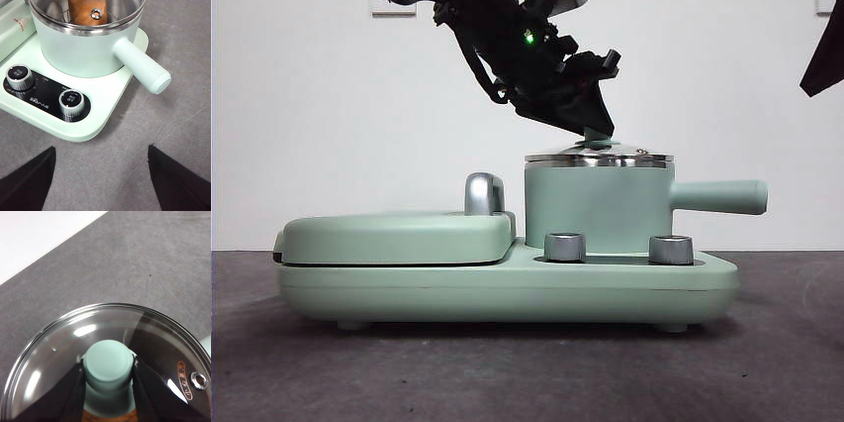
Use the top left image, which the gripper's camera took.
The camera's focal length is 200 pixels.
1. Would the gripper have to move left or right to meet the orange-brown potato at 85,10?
I'm going with left.
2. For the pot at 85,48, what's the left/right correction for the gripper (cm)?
That's 2.2 cm left.
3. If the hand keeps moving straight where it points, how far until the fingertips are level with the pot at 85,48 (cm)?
I'd say 16.4 cm.
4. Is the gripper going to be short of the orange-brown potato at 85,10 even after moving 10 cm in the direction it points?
yes
